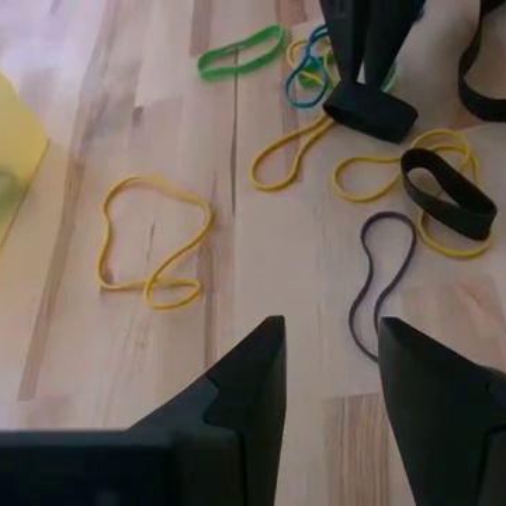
Which side edge, left or right, could the black strip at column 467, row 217 reach only after the longer sideways trip? Return JSON. Answer: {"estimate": "left"}
If a crop mistakenly cut the black strip out of the photo, which half was kept, left or right? Return JSON. Answer: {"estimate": "left"}
